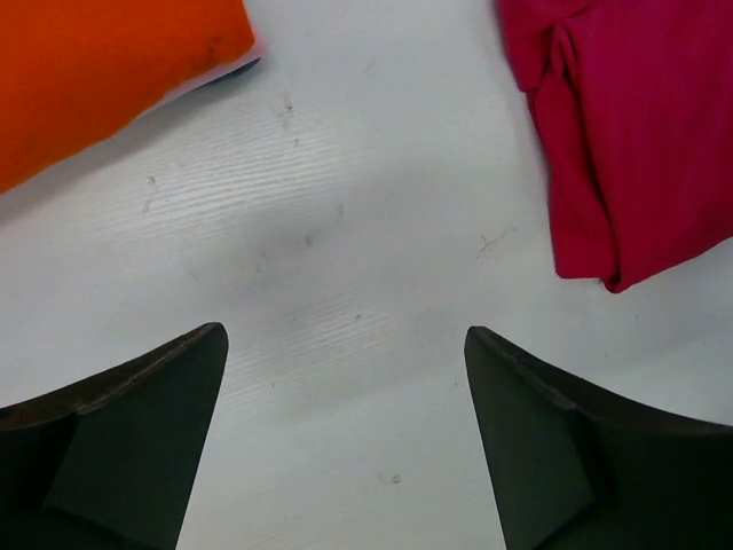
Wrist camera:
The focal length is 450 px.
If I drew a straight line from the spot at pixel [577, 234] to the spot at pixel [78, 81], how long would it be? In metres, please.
They're about 0.314 m apart.
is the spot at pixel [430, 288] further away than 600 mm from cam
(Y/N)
N.
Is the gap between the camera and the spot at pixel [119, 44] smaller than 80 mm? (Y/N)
N.
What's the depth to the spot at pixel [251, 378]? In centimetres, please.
I'd say 30.3 cm.
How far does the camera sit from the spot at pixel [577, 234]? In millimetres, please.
It's 323 mm away.
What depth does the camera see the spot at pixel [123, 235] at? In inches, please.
It's about 10.7 in away.
